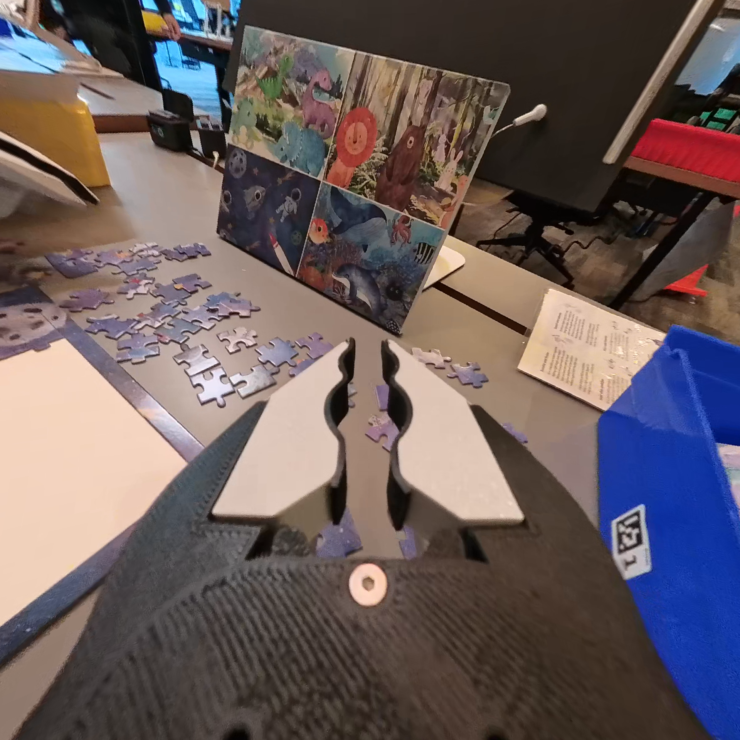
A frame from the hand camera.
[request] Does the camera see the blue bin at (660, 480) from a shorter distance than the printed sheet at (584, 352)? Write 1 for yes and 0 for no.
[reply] 1
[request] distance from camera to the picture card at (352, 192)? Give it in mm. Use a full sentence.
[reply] The distance from the camera to the picture card at (352, 192) is 322 millimeters.
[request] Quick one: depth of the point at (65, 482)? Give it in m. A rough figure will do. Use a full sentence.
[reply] Measured from the camera, the point at (65, 482) is 0.19 meters away.
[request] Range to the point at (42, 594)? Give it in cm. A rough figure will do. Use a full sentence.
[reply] Seen from the camera, the point at (42, 594) lies at a depth of 15 centimeters.
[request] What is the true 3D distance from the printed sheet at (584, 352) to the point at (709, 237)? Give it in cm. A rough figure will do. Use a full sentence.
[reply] Going straight from the printed sheet at (584, 352) to the point at (709, 237) covers 177 centimeters.
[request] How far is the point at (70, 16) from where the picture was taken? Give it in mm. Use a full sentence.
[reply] The point at (70, 16) is at a depth of 1282 millimeters.
